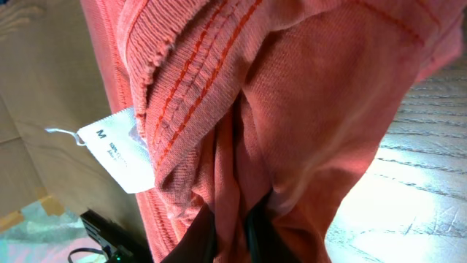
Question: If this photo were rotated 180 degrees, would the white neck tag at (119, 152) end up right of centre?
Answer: Yes.

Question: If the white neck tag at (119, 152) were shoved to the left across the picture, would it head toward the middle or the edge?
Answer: The edge.

